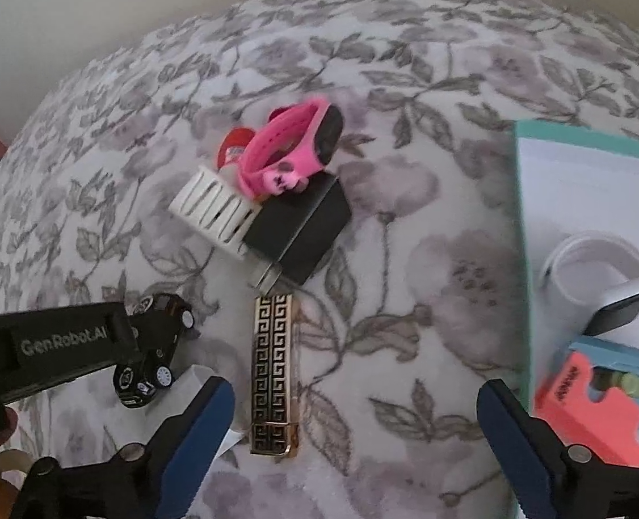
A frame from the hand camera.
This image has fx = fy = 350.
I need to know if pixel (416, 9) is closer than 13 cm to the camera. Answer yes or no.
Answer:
No
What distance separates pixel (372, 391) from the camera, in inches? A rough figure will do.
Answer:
6
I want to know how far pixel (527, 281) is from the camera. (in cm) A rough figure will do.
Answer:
13
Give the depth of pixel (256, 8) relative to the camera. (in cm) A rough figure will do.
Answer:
38
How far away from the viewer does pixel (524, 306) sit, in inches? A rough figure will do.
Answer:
5
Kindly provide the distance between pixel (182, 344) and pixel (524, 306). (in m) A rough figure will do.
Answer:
0.19
